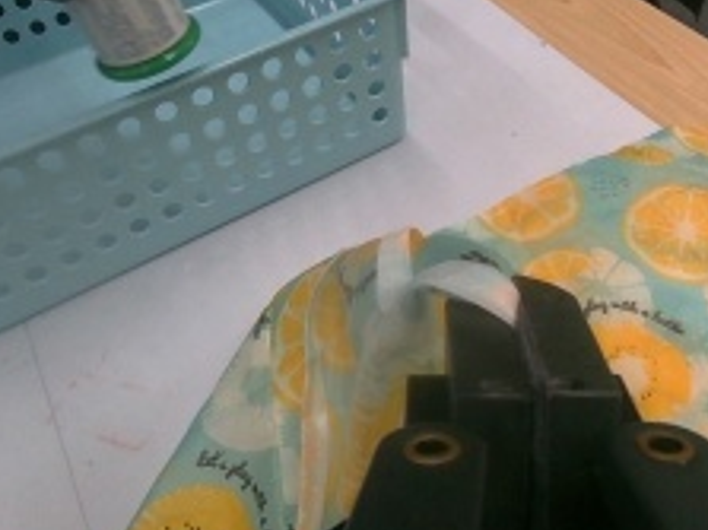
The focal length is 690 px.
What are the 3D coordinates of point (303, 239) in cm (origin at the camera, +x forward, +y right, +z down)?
(31.7, -2.2, -1.1)

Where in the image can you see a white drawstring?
[407,274]

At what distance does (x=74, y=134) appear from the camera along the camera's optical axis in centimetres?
25.9

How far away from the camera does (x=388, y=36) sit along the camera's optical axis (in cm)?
29.7

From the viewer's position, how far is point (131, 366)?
0.288 meters

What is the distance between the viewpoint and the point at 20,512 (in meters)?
0.256

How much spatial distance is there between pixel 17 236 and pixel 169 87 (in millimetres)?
81

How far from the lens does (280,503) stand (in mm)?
219

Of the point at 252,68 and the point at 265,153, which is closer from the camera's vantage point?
the point at 252,68

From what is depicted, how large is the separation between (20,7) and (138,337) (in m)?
0.233

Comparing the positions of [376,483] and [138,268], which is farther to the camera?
[138,268]

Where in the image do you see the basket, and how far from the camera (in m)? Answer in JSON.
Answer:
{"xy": [93, 185], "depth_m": 0.278}

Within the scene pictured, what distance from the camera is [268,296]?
0.300 meters

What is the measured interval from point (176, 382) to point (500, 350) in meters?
0.212

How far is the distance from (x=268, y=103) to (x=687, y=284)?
0.607 feet

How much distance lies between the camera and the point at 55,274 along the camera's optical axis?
0.977 ft

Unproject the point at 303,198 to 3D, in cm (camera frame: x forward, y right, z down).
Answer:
(33.3, -2.3, -3.1)

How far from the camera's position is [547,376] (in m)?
0.080

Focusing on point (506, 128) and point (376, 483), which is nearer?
point (376, 483)
